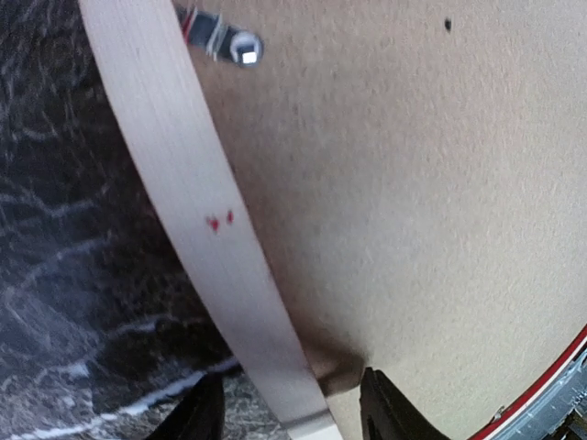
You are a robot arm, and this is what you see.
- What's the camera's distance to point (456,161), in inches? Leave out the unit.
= 3.3
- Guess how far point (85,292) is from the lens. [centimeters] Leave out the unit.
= 7.2
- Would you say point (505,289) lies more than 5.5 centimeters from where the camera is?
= yes
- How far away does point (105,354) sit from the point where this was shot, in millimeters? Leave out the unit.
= 79
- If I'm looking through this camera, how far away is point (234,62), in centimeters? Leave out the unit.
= 6.0
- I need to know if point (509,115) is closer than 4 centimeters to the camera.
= no
